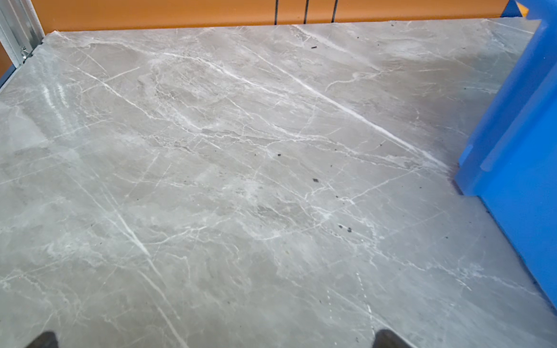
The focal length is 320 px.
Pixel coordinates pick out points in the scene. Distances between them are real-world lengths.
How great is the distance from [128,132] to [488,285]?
256 mm

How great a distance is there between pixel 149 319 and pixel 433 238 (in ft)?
0.559

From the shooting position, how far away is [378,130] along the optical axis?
10.74 inches

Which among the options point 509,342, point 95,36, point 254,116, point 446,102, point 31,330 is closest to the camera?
point 31,330

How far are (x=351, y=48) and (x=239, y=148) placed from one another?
0.599 ft

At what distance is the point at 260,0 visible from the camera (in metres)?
0.401

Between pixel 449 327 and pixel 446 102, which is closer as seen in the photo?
pixel 449 327

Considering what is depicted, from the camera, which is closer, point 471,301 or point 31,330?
point 31,330

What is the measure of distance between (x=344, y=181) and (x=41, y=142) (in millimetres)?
241

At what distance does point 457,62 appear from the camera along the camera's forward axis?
13.64 inches

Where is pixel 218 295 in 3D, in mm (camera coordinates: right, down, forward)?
(-34, 63, 176)

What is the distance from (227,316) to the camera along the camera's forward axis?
170 millimetres

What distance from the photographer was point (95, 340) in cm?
15.3

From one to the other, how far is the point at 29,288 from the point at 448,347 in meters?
0.223

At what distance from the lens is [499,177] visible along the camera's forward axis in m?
0.214

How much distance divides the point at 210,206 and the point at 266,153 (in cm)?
6.2

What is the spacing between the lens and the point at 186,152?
24.3cm

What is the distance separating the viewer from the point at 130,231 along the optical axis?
19.4 cm

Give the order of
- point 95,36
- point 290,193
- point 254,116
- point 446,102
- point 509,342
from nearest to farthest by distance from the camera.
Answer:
point 509,342 < point 290,193 < point 254,116 < point 446,102 < point 95,36

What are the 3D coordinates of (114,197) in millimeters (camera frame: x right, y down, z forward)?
(-115, 15, 209)

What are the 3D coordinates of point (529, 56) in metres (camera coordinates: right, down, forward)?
(0.118, -0.053, 0.179)

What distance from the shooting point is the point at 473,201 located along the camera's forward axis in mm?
234

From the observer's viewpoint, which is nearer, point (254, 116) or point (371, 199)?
point (371, 199)
